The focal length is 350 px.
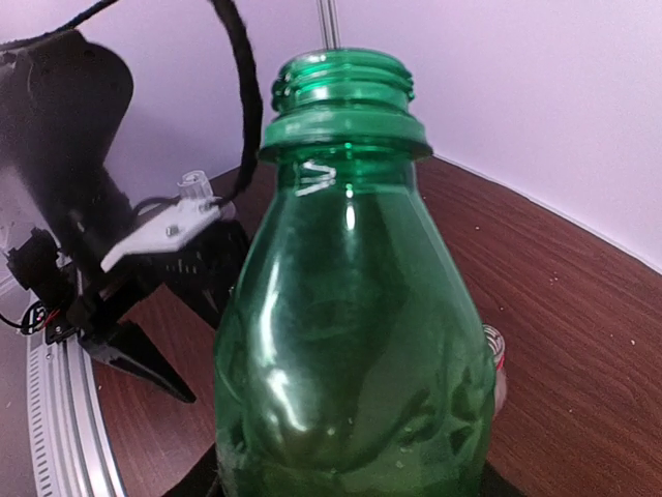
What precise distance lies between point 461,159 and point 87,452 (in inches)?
30.47

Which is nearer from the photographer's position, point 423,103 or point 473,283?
point 473,283

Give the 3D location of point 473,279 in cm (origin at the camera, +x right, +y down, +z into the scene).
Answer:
(17.6, 4.2, 42.7)

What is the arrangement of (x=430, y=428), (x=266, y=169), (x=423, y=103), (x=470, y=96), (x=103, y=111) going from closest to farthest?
(x=430, y=428) → (x=103, y=111) → (x=470, y=96) → (x=423, y=103) → (x=266, y=169)

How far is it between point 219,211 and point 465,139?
583 mm

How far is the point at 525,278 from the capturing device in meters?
0.413

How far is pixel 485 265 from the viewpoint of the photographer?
441 millimetres

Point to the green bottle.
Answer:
(352,342)

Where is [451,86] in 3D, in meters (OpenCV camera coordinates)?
(0.218, -0.302, 0.592)

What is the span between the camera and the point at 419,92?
2.180 ft

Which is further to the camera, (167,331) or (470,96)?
(470,96)

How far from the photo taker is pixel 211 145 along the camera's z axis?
743 millimetres

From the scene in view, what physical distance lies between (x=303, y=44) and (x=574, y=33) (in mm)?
622

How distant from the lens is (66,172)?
138 mm

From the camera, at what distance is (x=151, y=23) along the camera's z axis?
528 millimetres

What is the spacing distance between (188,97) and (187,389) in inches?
25.56

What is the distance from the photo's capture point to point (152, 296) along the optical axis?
18.60 inches

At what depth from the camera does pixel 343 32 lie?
747mm
